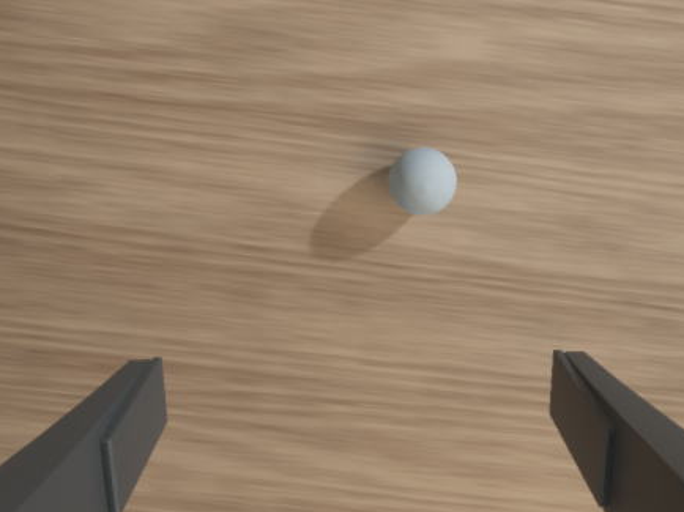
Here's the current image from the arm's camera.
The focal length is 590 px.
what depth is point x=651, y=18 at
34.7 centimetres.
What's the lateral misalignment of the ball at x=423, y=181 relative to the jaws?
Right by 3.7 centimetres.
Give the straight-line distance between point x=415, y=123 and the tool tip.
25.7 centimetres.
